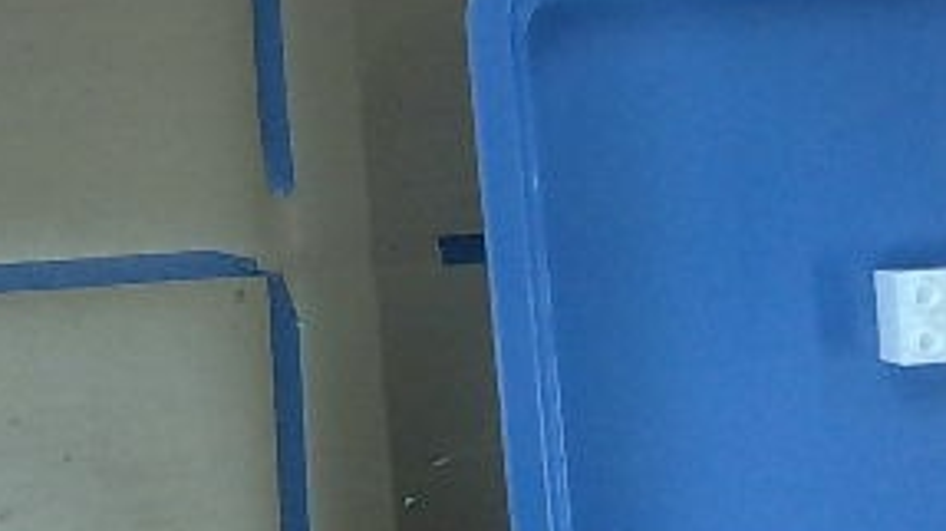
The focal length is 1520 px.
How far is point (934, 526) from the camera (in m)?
0.539
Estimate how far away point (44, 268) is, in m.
0.529
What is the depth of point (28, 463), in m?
0.530
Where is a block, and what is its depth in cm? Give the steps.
Pixel: (931, 308)
Edges: (930, 268), (937, 360)
Size in the image = sqrt((937 - 930)^2 + (360 - 268)^2) = 92 px
Real size: about 3.1 cm
Distance = focal length * real size / size in the image = 1520 * 3.1 / 92 = 51.2 cm
